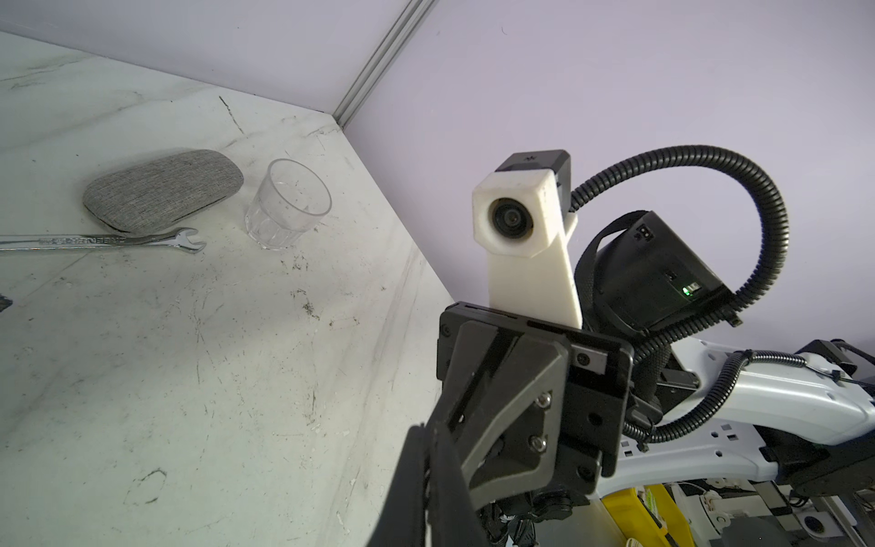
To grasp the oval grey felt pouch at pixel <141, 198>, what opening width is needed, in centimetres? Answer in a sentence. Edge to edge, the oval grey felt pouch at pixel <141, 198> spans 6.7 cm.
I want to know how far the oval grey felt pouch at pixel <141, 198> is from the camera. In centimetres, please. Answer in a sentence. The photo places the oval grey felt pouch at pixel <141, 198> at a depth of 29.3 cm.
